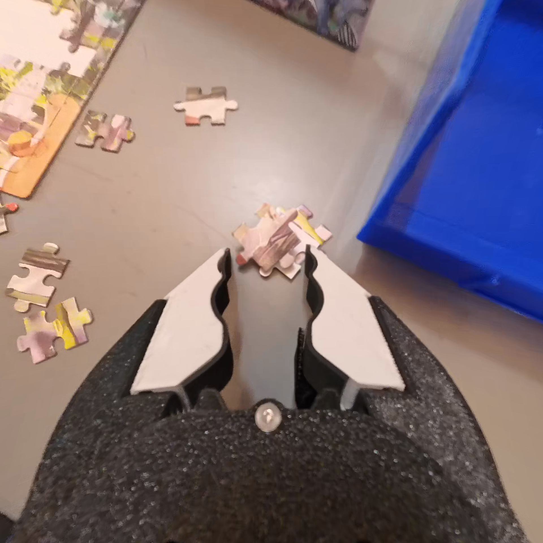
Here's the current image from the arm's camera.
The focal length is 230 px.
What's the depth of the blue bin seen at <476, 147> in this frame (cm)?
17.1 cm
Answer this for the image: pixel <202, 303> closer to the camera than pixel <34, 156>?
yes
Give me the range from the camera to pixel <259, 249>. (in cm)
15.9 cm
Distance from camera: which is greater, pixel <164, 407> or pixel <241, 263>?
pixel <241, 263>
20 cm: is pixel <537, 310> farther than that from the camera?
no
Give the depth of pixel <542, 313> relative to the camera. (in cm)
11.8 cm
